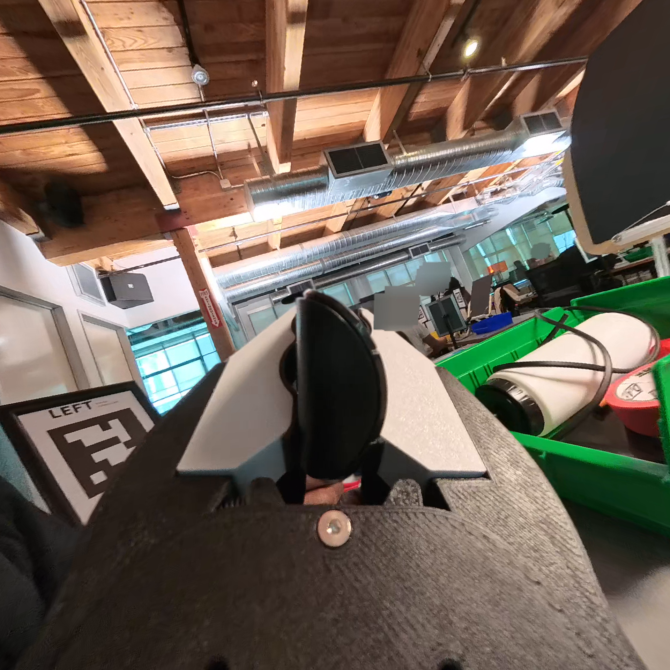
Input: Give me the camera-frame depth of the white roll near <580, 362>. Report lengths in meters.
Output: 0.266
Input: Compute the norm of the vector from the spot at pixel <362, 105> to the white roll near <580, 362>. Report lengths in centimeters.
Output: 379.8
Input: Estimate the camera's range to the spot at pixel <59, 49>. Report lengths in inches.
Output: 70.0
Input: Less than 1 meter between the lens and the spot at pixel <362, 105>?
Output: Nope.
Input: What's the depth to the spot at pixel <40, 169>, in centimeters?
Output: 246.9
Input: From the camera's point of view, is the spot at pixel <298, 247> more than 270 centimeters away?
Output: Yep.
